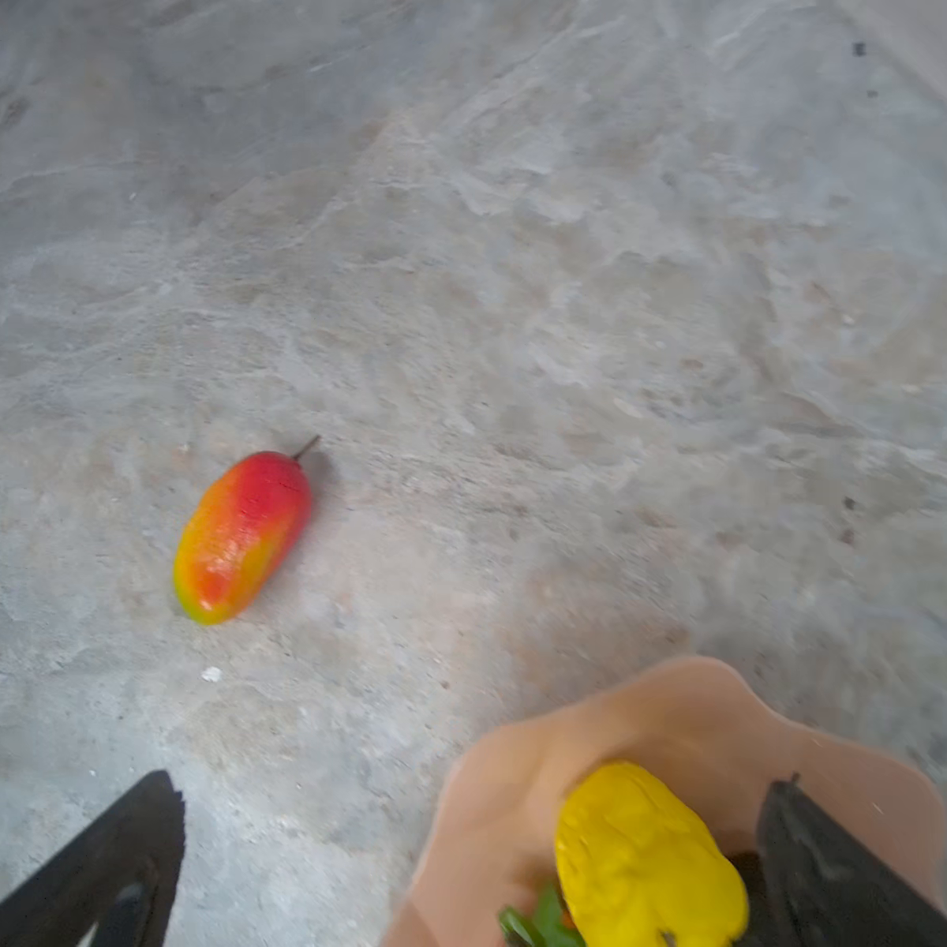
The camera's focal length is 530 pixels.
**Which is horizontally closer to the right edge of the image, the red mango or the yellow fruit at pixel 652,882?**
the yellow fruit

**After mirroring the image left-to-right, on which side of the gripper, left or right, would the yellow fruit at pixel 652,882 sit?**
left

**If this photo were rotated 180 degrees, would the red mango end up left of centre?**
no

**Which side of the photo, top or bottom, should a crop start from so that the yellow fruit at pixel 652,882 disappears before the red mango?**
bottom

